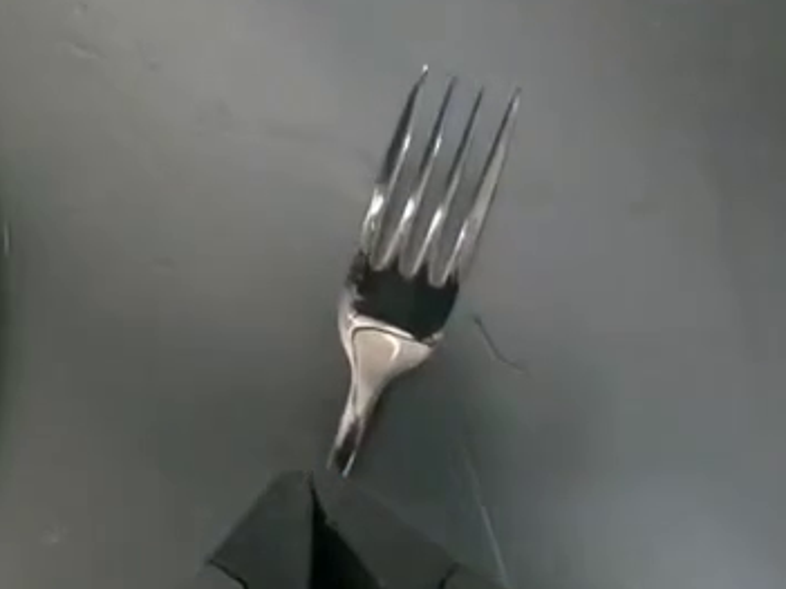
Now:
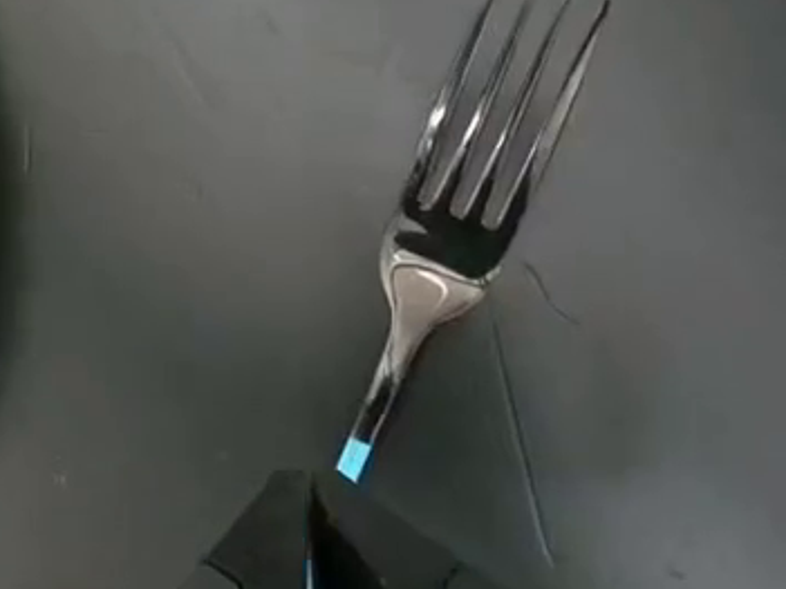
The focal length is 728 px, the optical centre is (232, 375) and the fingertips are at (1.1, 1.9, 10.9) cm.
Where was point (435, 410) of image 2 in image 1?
[397, 454]
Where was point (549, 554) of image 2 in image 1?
[506, 570]
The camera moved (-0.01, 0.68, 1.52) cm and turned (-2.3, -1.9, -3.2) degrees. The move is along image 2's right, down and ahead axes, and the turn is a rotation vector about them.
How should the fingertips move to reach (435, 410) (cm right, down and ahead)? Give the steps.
Same point in image 1: (397, 454)
Lens distortion: small
Without the rotation = (397, 454) rotated by (2.3, 1.9, 3.2) degrees = (418, 435)
Disparity in y = 435 - 410 = 25 px
Pixels from centre = 435 - 375 = 60 px
Depth = (focal length * move down - pixels from centre * move ahead) / disparity = (728 * 0.68 - 60 * 1.52) / 25 = (495.04 - 91.2) / 25 = 403.84 / 25 = 16.2 cm
Right of the camera = (x - centre x) * depth / focal length = (435 - 232) * 16.2 / 728 = 4.5 cm
Down from the camera = (y - centre y) * depth / focal length = (410 - 375) * 16.2 / 728 = 0.8 cm
From the fingertips = (right, down, depth) - fingertips = (4.5, 0.8, 16.2) - (1.1, 1.9, 10.9) = (3.4, -1.1, 5.3) cm
If I closed now, would that point be between the fingertips? no
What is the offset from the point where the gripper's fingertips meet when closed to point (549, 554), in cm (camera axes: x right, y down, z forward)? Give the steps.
Same point in image 1: (506, 570)
Lens distortion: small
Without the rotation = (506, 570) rotated by (2.3, 1.9, 3.2) degrees = (520, 557)
Disparity in x = 520 - 549 = -29 px
Pixels from centre = 520 - 232 = 288 px
Depth = (focal length * move right - pixels from centre * move ahead) / disparity = (728 * (-0.01) - 288 * 1.52) / (-29) = (-7.28 - 437.76) / (-29) = -445.04 / (-29) = 15.3 cm
Right of the camera = (x - centre x) * depth / focal length = (549 - 232) * 15.3 / 728 = 6.7 cm
Down from the camera = (y - centre y) * depth / focal length = (554 - 375) * 15.3 / 728 = 3.8 cm
From the fingertips = (right, down, depth) - fingertips = (6.7, 3.8, 15.3) - (1.1, 1.9, 10.9) = (5.6, 1.9, 4.4) cm
If I closed now, would that point be between the fingertips? no
